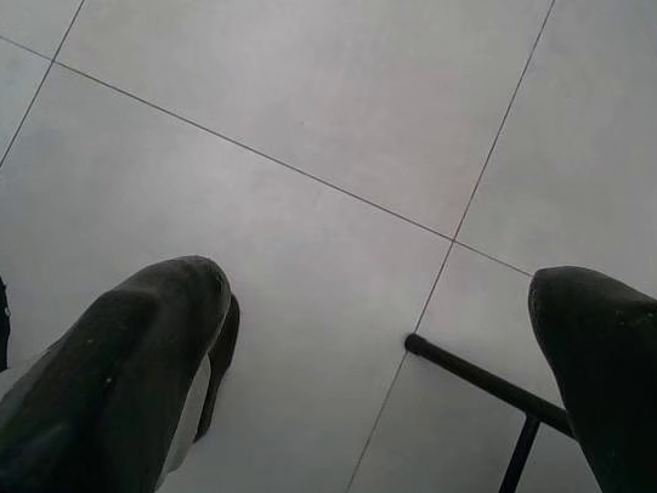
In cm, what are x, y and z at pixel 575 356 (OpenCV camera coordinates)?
(4.3, 1.9, 8.5)

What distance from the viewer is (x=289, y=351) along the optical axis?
0.619 meters

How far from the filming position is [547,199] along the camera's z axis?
2.083 ft

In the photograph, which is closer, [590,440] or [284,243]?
[590,440]

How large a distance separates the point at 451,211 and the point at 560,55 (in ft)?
0.831

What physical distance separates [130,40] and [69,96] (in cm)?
10.1

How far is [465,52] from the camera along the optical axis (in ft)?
2.040

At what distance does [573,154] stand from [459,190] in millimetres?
160

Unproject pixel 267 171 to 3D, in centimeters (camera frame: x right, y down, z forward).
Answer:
(-7.6, -9.3, 61.0)

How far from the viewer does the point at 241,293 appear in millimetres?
616

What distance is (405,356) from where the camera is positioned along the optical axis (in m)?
0.626

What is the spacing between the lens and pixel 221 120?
0.603 metres

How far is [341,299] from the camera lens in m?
0.621

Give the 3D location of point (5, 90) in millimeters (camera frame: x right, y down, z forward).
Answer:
(-392, -190, 591)

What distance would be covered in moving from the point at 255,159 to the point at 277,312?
0.192m

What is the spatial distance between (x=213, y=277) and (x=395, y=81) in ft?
1.868

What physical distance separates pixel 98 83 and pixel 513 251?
56.1 centimetres

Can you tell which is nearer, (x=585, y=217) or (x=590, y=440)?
(x=590, y=440)

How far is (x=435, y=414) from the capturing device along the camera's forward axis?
630 millimetres

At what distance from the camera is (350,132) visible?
615 millimetres

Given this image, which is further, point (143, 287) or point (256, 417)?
point (256, 417)
